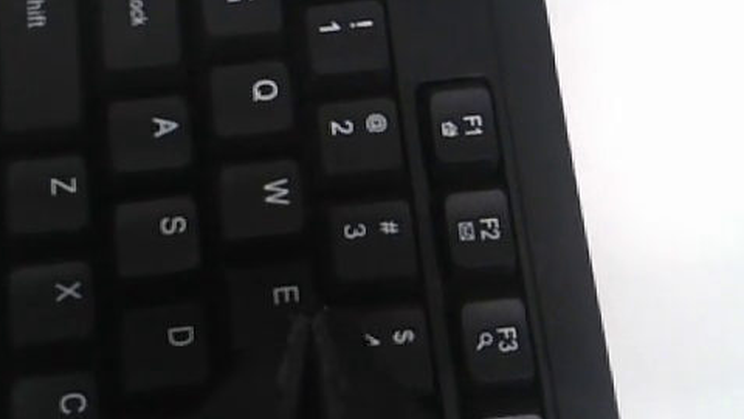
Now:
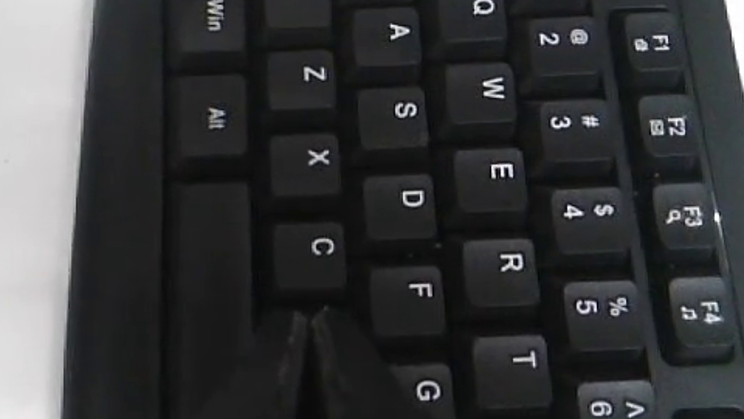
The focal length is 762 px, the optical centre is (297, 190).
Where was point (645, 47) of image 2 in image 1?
[454, 131]
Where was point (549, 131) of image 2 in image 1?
[342, 241]
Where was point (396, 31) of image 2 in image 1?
[160, 127]
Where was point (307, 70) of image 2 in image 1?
[55, 182]
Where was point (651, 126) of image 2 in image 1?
[460, 230]
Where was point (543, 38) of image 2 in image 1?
[335, 126]
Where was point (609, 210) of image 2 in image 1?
[409, 336]
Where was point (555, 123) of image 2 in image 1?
[349, 232]
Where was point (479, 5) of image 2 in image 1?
[260, 89]
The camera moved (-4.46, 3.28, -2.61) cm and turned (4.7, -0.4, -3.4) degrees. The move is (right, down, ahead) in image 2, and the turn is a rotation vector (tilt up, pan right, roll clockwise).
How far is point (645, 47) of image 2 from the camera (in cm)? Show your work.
In image 1: (454, 131)
Lens distortion: small
Without the rotation = (454, 131) rotated by (-4.7, 0.4, 3.4) degrees = (461, 203)
Disparity in x = 461 - 645 = -184 px
Pixels from centre = 461 - 297 = 164 px
Depth = (focal length * move right - pixels from centre * move ahead) / disparity = (762 * (-4.46) - 164 * (-2.61)) / (-184) = (-3398.52 - (-428.04)) / (-184) = -2970.48 / (-184) = 16.1 cm
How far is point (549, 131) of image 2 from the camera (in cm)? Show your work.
In image 1: (342, 241)
Lens distortion: small
Without the rotation = (342, 241) rotated by (-4.7, 0.4, 3.4) degrees = (343, 307)
Disparity in x = 343 - 549 = -206 px
Pixels from centre = 343 - 297 = 46 px
Depth = (focal length * move right - pixels from centre * move ahead) / disparity = (762 * (-4.46) - 46 * (-2.61)) / (-206) = (-3398.52 - (-120.06)) / (-206) = -3278.46 / (-206) = 15.9 cm
